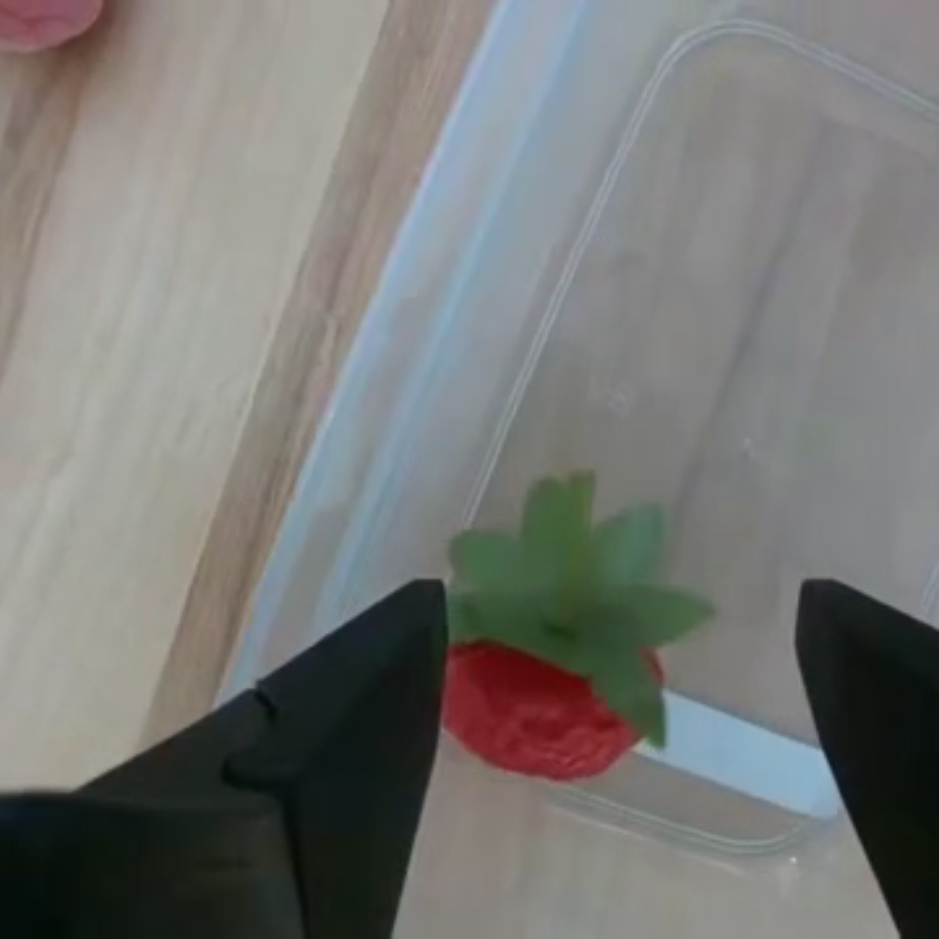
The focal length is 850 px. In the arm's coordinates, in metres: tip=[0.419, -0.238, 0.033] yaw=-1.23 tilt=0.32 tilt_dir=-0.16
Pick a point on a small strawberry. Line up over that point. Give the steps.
Small strawberry: at (564, 611)
Going straight down, the gripper lands at: (586, 581)
Gap right in the image ≈ -0.004 m
Gap up in the image ≈ -0.004 m
Image right, in the arm's axes = (cos(yaw), sin(yaw)) = (cos(-1.23), sin(-1.23)) = (0.334, -0.942)
Image up, in the arm's axes = (-sin(yaw), cos(yaw)) = (0.942, 0.334)
Move = gap right × image right + gap up × image up = -0.004 × (0.334, -0.942) + (-0.004) × (0.942, 0.334) = (-0.005, 0.002) m
Target = tip + move = (0.419, -0.238) + (-0.005, 0.002) = (0.414, -0.236) m
Length of the move = √((-0.005)² + 0.002²) = 0.005 m
Already lined up (within 0.02 m)? 0.005 < 0.02, so yes
